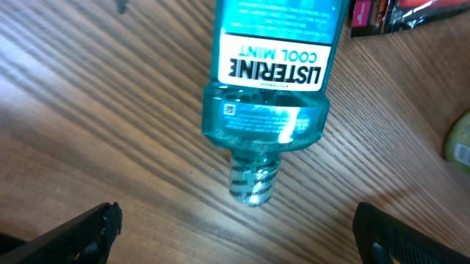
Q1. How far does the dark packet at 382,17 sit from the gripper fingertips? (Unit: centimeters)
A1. 15.2

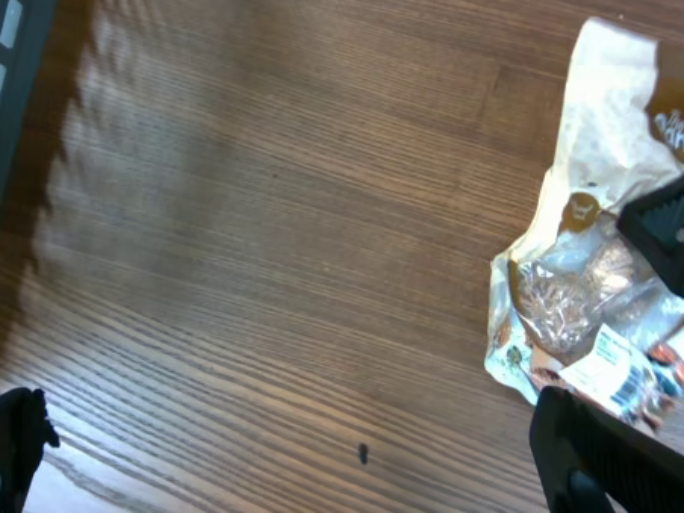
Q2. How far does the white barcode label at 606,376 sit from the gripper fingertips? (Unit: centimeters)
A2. 26.3

